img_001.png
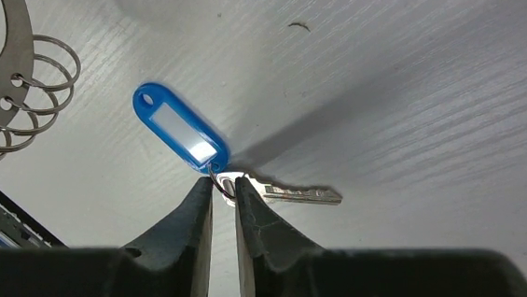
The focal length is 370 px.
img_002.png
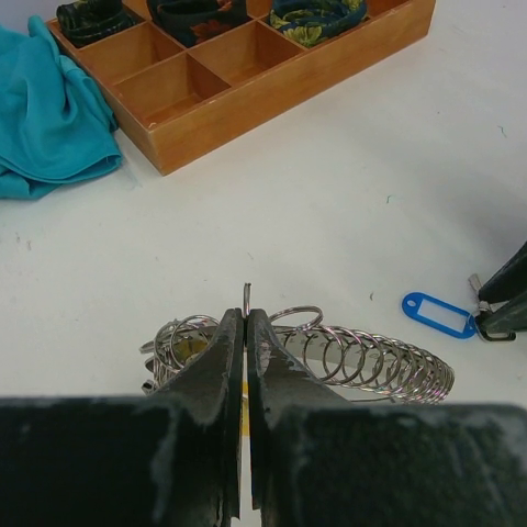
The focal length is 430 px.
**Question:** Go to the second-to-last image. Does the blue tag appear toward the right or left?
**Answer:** left

